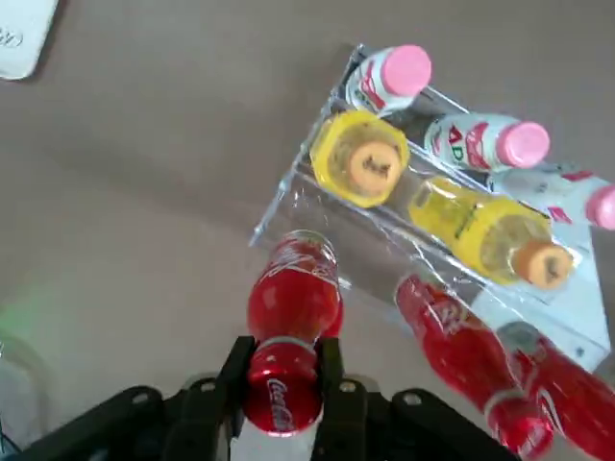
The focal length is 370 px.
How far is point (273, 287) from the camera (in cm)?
18.6
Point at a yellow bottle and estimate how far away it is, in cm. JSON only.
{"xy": [496, 235], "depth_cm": 26.7}
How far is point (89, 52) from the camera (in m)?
0.477
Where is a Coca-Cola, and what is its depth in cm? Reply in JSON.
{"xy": [295, 300], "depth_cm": 17.5}
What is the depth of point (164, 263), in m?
0.552
